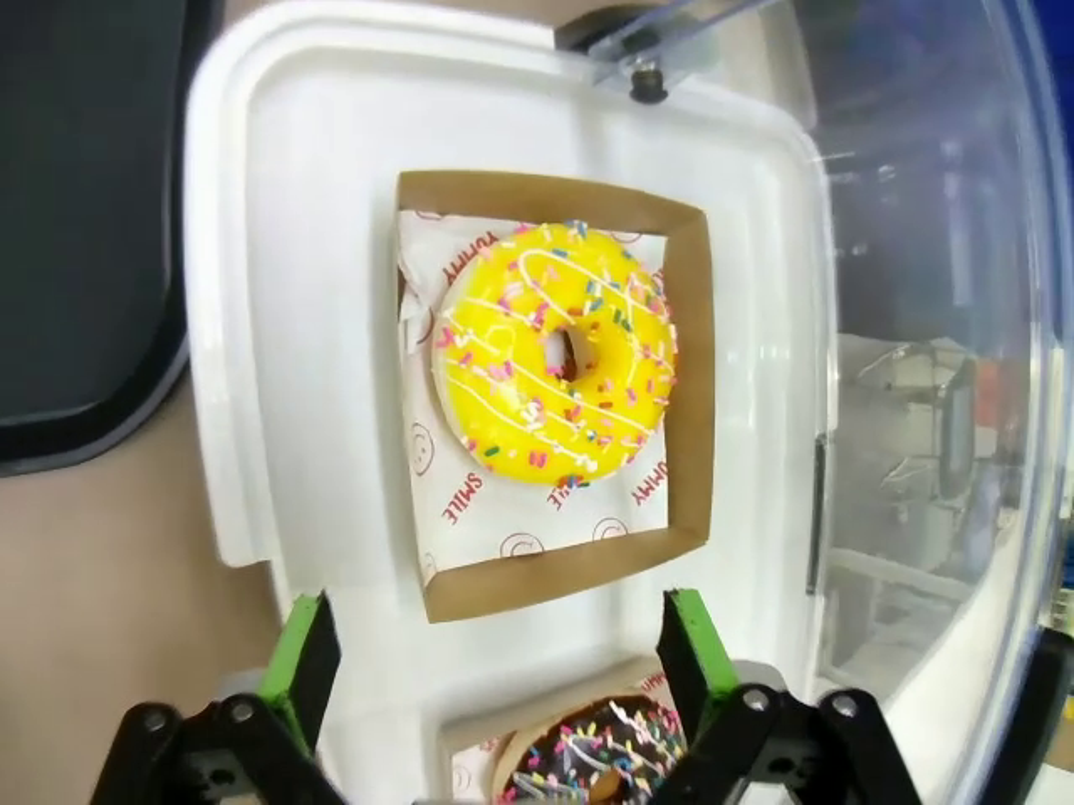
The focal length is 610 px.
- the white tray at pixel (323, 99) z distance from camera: 176 millimeters
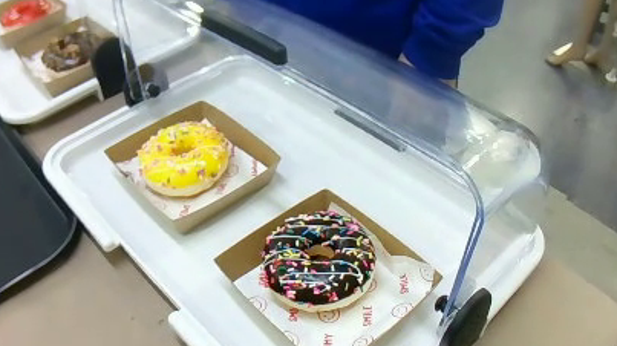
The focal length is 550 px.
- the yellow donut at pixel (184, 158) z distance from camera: 541 millimeters
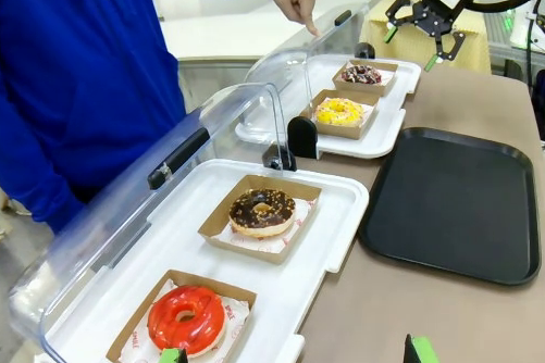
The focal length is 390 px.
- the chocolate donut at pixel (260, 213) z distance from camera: 558 millimeters
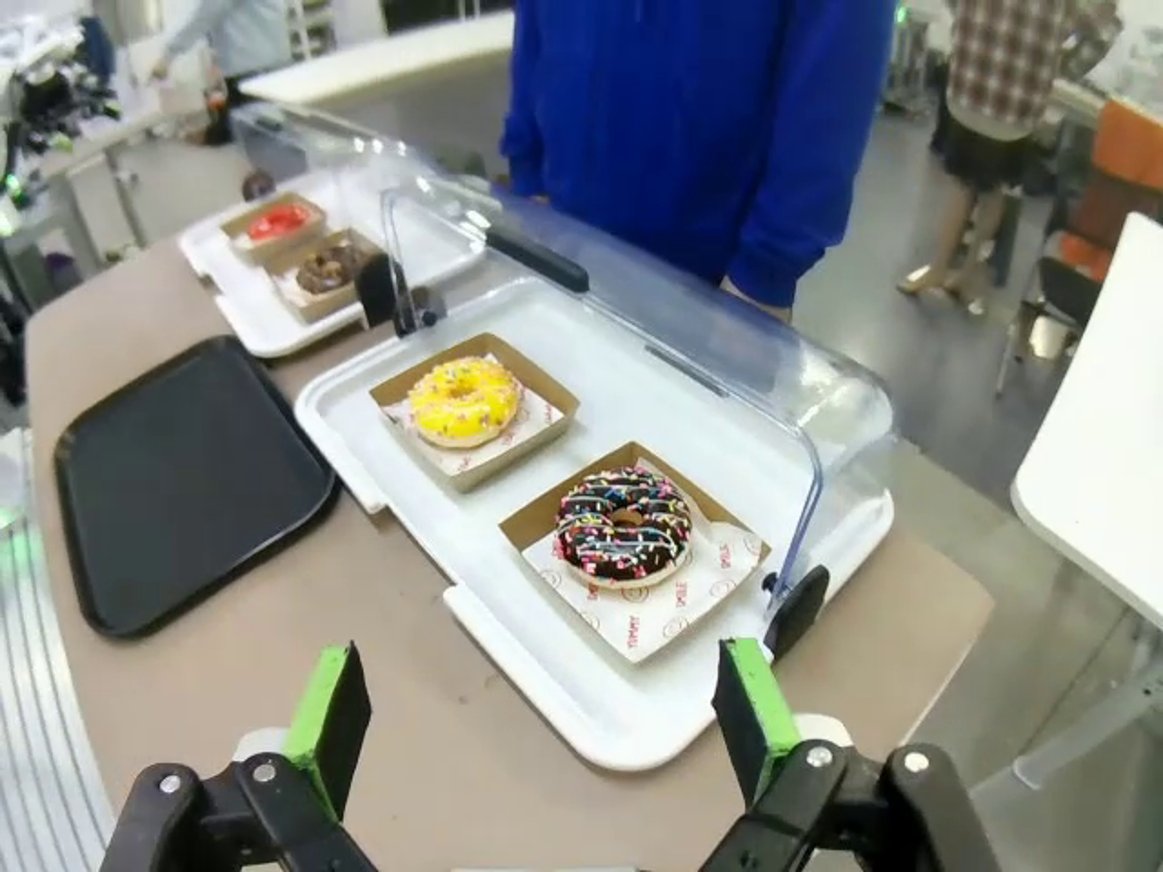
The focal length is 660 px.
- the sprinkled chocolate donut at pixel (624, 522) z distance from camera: 445 millimeters
